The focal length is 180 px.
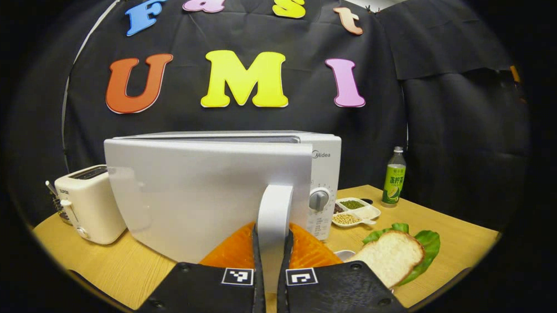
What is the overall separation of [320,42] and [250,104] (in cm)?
52.9

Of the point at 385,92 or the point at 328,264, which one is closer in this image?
the point at 328,264

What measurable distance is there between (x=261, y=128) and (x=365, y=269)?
680mm

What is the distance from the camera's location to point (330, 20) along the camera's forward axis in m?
0.695

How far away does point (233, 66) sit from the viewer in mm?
636

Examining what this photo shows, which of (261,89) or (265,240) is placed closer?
(265,240)

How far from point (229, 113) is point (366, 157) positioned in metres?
0.711

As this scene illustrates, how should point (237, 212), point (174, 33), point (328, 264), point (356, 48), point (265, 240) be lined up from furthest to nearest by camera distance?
point (356, 48) > point (174, 33) > point (237, 212) > point (265, 240) > point (328, 264)

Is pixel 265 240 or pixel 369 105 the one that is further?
pixel 369 105

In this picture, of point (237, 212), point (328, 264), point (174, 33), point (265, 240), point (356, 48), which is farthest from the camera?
point (356, 48)

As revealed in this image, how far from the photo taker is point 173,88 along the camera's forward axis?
572mm

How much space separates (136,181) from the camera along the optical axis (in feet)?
0.469

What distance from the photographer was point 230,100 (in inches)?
25.90

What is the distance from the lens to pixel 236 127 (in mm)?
682

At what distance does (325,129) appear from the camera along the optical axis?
767mm

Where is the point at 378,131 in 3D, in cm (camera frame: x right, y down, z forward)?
(54.4, -14.7, 84.6)

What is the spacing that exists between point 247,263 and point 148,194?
13.7 cm

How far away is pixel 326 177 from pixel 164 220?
244mm

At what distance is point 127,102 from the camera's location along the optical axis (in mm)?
495

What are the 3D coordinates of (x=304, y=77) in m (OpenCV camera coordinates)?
(0.121, -0.403, 0.717)

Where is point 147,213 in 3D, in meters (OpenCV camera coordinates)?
(-0.145, 0.075, 0.149)

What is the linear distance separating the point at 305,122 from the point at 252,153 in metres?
0.651

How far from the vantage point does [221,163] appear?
0.127 metres
